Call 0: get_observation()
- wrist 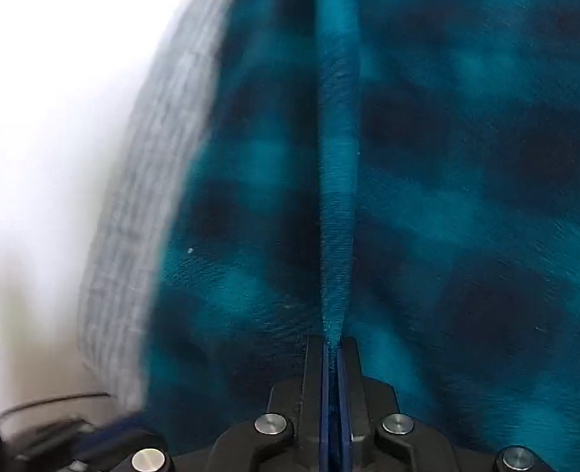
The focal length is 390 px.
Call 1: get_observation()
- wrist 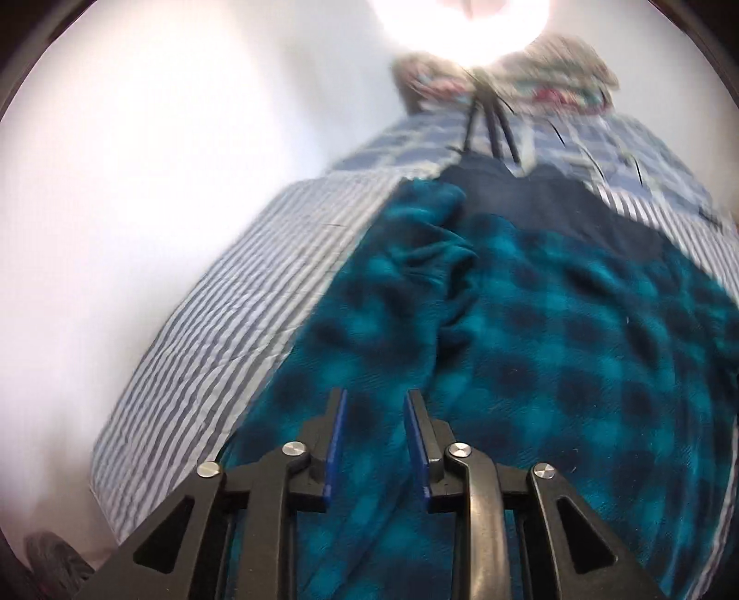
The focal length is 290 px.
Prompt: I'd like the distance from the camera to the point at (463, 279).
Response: 26.3 cm.

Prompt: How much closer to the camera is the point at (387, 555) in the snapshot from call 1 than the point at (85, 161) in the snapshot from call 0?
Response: 28.4 cm.

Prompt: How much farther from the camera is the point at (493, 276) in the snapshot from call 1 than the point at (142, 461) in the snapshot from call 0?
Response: 20.0 cm.

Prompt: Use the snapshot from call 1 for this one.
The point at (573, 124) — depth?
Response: 59.2 cm.

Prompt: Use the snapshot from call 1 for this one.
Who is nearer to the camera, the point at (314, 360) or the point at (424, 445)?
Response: The point at (424, 445).

